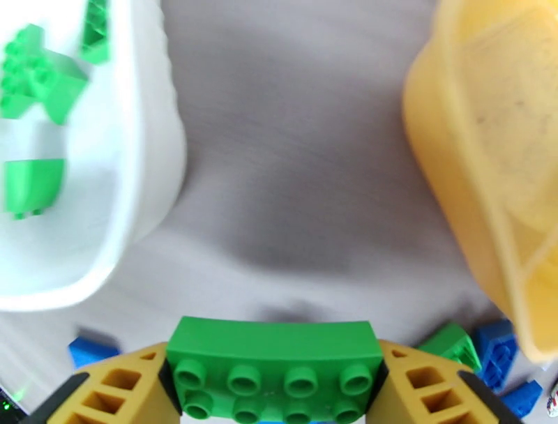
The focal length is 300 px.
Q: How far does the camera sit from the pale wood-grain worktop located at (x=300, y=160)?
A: 0.13 m
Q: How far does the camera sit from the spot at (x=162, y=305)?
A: 0.14 m
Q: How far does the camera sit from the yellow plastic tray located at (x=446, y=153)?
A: 0.08 m
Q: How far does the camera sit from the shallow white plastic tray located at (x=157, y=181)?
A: 0.09 m
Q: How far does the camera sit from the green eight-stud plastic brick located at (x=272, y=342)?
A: 0.07 m
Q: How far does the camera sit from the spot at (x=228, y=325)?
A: 0.08 m
